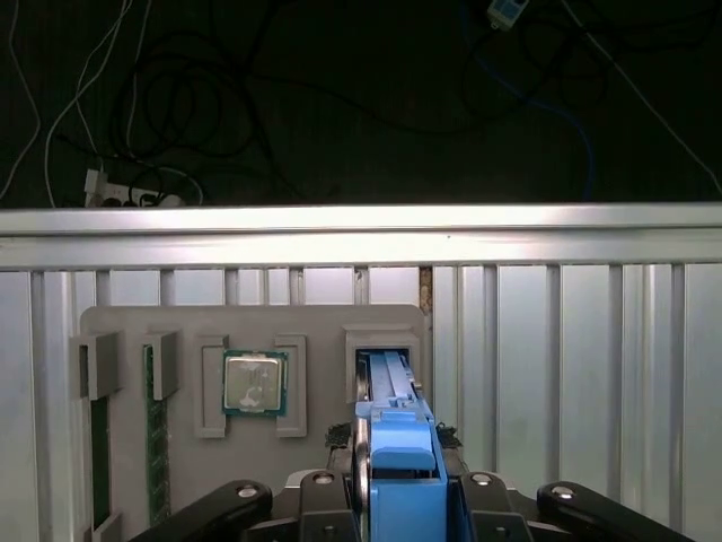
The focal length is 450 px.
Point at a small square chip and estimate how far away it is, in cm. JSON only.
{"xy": [254, 375], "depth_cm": 25.4}
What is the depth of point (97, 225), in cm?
26.9
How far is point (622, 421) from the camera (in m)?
0.280
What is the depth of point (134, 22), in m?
1.074
